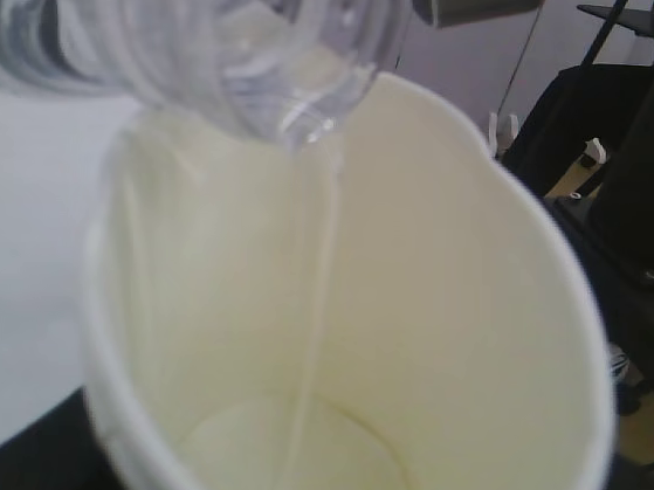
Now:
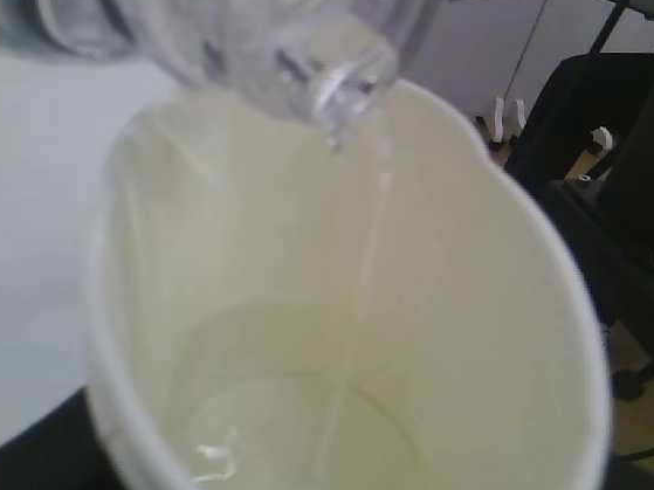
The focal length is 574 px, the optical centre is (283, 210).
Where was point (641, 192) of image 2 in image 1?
[632, 210]
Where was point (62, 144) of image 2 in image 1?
[57, 164]
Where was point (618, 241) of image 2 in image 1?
[610, 259]
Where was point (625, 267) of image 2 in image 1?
[617, 284]
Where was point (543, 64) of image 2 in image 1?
[536, 79]
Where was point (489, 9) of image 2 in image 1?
[482, 25]
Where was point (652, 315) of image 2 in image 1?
[645, 333]
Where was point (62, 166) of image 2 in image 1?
[56, 186]
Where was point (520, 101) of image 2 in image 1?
[513, 116]
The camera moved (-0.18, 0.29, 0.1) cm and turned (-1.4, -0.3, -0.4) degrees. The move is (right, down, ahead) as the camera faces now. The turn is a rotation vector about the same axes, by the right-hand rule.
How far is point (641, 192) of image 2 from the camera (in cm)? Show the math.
Match in image 1: (632, 210)
Lens distortion: small
Corrected for the turn = (632, 210) rotated by (1.4, 0.3, 0.4) degrees = (636, 198)
Disparity in y = 198 − 192 = 6 px, too small to triangulate
Estimated depth ≈ 26.6 cm
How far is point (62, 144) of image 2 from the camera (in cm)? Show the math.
Match in image 1: (57, 164)
Lens distortion: small
Corrected for the turn = (57, 164) rotated by (1.4, 0.3, 0.4) degrees = (60, 148)
Disparity in y = 148 − 144 = 4 px, too small to triangulate
Estimated depth ≈ 35.4 cm
